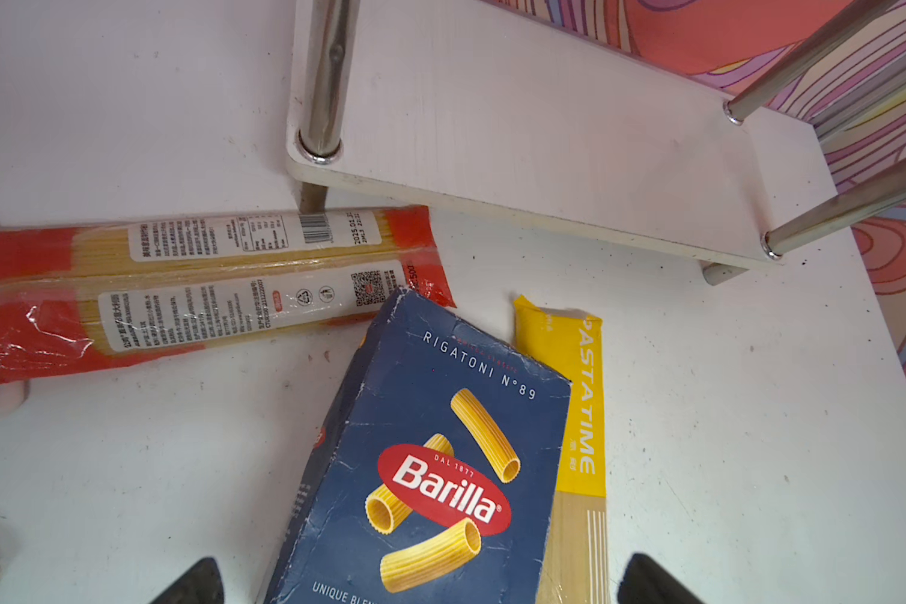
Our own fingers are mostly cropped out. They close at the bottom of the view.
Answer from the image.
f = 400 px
- For the fingertips to meet the red-ended packet, what sideways, vertical and forward/back shift is required? Roughly is fine.
- left 0.13 m / up 0.01 m / forward 0.19 m
